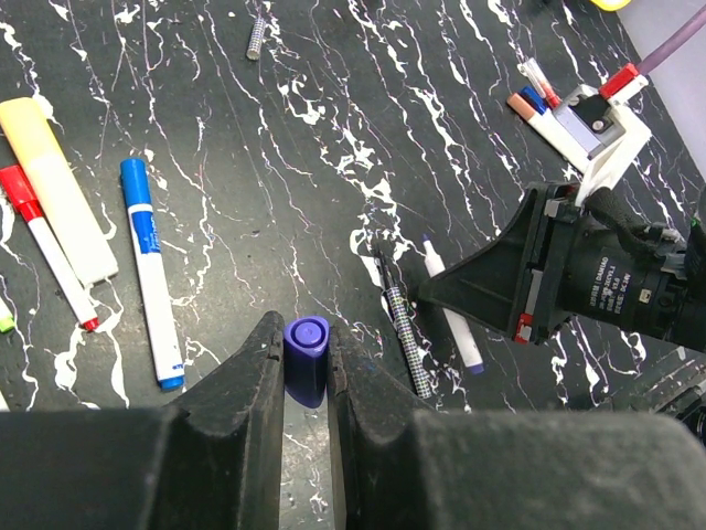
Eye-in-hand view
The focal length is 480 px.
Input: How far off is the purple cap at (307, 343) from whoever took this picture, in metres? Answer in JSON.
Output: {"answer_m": 0.120}
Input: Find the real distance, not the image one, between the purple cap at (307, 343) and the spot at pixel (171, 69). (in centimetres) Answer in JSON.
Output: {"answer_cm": 29.5}
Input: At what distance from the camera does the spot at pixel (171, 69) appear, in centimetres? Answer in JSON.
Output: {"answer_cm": 33.5}
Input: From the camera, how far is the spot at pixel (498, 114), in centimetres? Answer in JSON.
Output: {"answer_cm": 49.3}
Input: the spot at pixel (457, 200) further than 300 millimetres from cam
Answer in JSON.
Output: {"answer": true}
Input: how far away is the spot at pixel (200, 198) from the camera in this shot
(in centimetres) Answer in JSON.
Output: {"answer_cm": 31.9}
